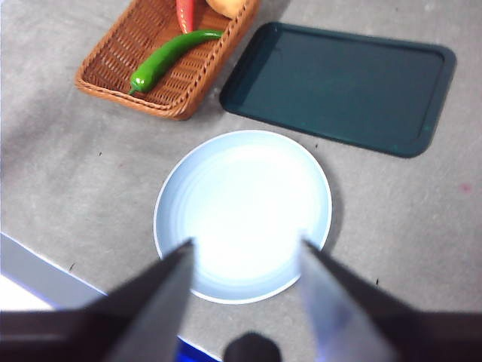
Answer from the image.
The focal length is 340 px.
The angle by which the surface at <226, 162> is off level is 1°.
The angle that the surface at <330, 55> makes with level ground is 1°.
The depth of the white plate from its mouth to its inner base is 2.0 cm.
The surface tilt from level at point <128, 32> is 73°.
